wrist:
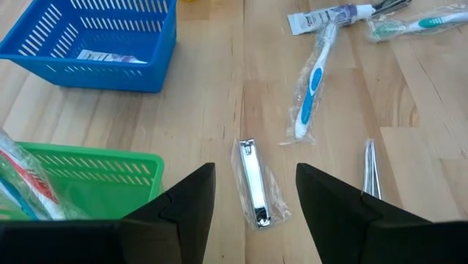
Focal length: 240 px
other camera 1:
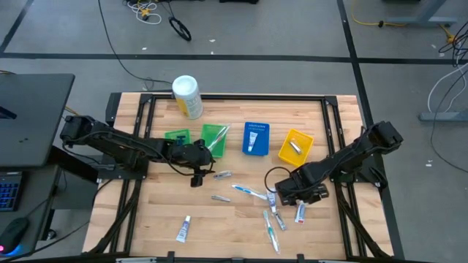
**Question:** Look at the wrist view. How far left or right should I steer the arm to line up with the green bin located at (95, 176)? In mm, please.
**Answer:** left by 128

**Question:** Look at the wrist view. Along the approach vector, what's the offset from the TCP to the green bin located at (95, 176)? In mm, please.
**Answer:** 76

